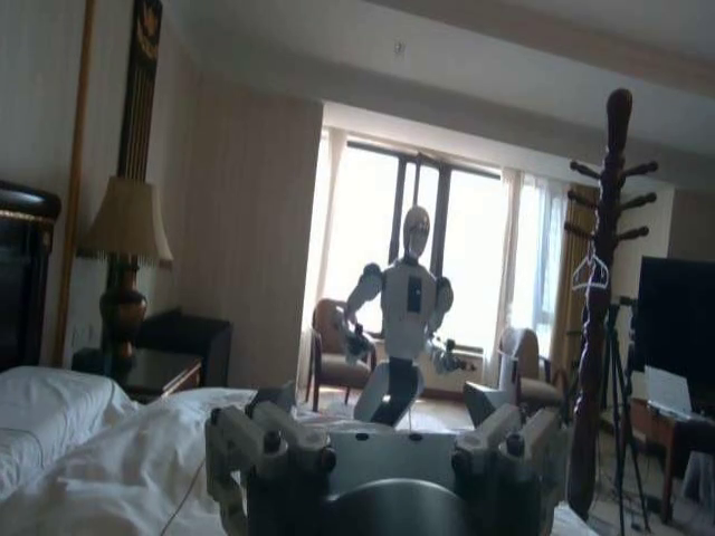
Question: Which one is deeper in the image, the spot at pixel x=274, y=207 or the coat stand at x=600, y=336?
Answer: spot at pixel x=274, y=207

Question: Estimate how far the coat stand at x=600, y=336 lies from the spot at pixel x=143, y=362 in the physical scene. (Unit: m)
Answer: 2.22

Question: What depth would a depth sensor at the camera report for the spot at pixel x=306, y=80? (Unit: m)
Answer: 3.36

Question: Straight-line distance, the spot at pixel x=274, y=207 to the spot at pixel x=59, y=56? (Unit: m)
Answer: 1.94

